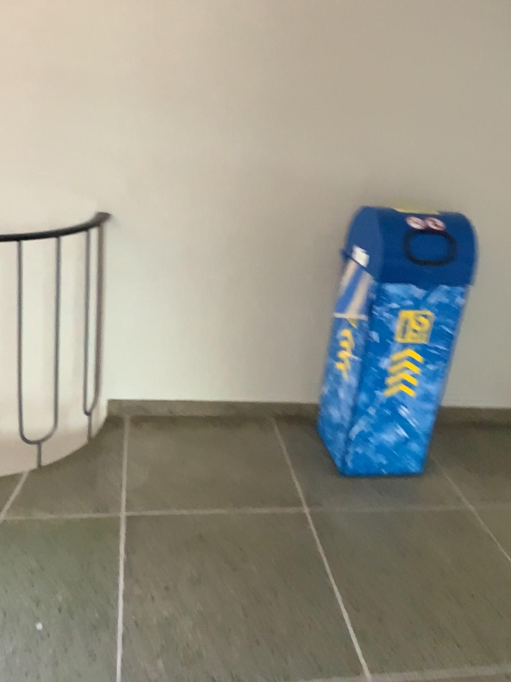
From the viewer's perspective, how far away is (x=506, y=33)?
99.7 inches

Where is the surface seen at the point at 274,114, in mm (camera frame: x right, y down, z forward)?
(73, -898, 2506)

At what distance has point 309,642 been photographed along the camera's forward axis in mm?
1871

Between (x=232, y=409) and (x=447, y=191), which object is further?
(x=232, y=409)

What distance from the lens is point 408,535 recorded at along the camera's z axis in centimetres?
235

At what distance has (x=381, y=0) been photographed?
2.43 metres

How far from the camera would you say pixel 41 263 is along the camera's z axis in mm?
2604

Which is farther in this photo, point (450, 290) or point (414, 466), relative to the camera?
point (414, 466)

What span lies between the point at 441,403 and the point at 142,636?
1930 mm

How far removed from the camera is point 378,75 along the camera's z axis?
2513 mm

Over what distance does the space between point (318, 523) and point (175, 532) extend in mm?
526

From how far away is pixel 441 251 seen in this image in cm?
234

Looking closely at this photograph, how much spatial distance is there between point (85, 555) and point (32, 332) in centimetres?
104

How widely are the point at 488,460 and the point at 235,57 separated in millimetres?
2046

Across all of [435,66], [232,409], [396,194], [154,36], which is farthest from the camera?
[232,409]

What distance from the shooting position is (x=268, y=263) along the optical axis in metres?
2.75

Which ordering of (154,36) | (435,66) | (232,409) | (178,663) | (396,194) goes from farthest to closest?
(232,409) > (396,194) > (435,66) > (154,36) > (178,663)

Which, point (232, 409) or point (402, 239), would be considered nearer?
point (402, 239)

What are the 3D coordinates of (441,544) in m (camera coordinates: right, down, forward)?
(0.67, 0.73, 2.33)

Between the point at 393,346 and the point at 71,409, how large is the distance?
1.45 m

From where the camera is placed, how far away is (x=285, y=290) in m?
2.82

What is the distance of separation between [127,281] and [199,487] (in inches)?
35.5

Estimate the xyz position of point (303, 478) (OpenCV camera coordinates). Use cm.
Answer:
(20, 56, 262)
